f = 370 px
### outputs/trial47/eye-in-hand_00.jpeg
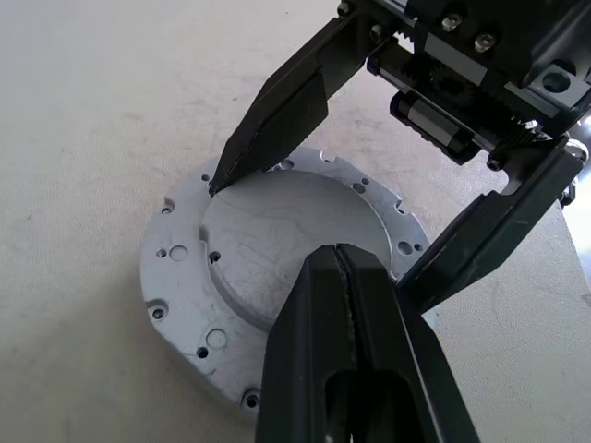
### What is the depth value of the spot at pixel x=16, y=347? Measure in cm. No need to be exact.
12 cm.

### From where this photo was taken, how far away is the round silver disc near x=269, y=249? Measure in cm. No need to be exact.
11 cm.

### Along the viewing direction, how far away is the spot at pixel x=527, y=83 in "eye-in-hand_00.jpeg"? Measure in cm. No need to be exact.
9 cm.

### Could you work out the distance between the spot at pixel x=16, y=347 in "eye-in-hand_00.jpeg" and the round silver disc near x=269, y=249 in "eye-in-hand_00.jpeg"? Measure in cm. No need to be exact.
9 cm.

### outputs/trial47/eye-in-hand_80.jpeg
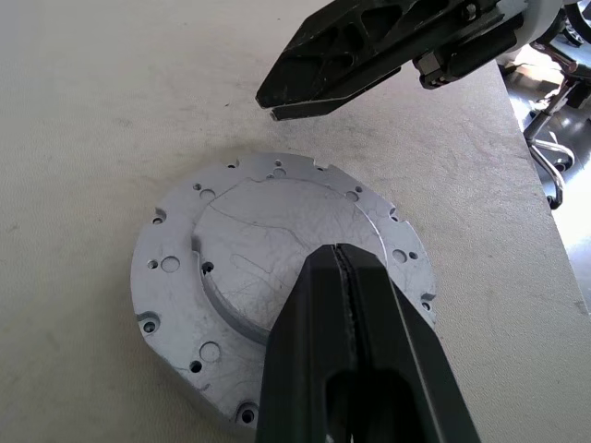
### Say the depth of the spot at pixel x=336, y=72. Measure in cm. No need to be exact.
12 cm.

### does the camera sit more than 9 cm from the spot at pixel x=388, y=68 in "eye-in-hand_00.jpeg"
Yes.

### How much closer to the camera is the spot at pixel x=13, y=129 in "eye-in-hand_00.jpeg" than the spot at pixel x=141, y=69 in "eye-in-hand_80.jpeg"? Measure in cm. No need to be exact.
5 cm.

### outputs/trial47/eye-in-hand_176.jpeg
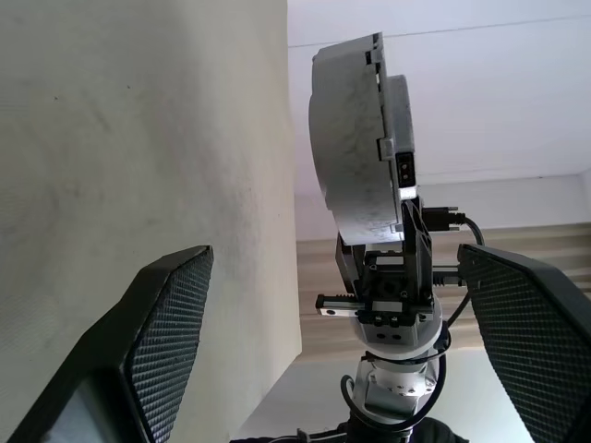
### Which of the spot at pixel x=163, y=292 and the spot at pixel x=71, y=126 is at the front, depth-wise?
The spot at pixel x=163, y=292.

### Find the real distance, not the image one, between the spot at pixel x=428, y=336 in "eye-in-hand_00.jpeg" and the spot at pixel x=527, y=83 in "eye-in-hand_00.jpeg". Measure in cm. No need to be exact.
7 cm.

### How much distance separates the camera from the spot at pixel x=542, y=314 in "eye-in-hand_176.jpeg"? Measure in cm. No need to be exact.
7 cm.

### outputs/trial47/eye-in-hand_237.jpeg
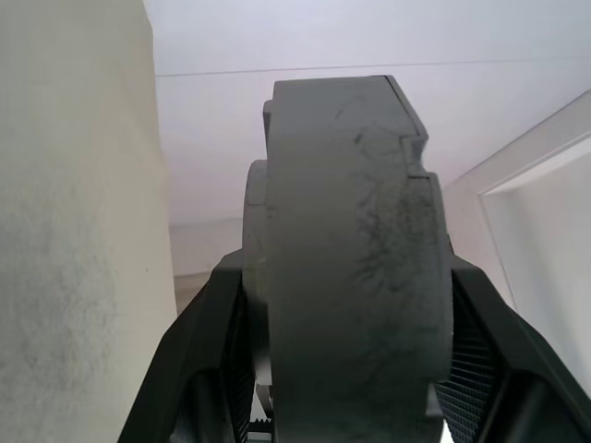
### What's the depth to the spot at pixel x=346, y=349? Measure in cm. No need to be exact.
6 cm.

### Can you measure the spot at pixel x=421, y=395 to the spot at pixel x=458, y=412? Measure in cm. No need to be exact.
1 cm.

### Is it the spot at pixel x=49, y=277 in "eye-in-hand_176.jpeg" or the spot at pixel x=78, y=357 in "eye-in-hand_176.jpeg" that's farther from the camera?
The spot at pixel x=49, y=277 in "eye-in-hand_176.jpeg".

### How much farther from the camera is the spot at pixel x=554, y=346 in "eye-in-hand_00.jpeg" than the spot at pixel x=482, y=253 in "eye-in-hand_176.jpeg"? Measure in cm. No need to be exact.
7 cm.

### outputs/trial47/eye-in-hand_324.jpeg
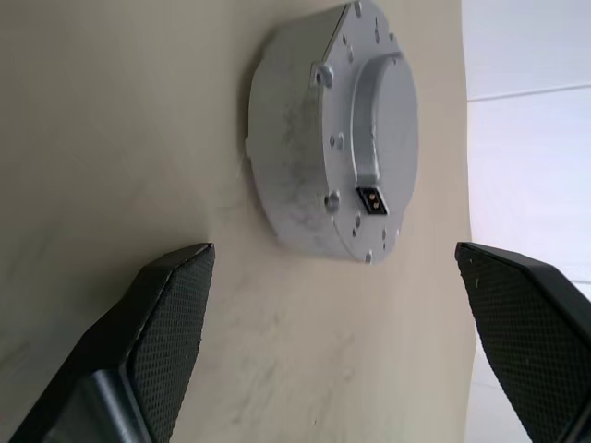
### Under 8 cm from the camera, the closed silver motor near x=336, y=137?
No.

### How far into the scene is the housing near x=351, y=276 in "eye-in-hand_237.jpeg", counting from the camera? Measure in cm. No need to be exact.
6 cm.

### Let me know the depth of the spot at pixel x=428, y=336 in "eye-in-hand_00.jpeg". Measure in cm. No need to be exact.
7 cm.

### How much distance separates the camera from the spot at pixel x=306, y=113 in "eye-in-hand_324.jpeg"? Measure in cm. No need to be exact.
10 cm.

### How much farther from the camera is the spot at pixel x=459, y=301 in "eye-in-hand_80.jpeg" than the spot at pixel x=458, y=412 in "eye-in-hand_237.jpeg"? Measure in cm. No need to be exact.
10 cm.

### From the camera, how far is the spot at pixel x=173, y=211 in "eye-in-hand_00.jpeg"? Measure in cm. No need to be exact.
12 cm.

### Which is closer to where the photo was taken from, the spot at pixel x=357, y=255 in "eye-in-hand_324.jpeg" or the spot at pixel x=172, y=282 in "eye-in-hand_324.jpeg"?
The spot at pixel x=172, y=282 in "eye-in-hand_324.jpeg".

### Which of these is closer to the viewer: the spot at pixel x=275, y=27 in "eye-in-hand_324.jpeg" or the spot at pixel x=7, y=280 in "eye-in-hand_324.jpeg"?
The spot at pixel x=7, y=280 in "eye-in-hand_324.jpeg".

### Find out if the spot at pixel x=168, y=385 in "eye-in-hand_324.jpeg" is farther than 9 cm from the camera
No.

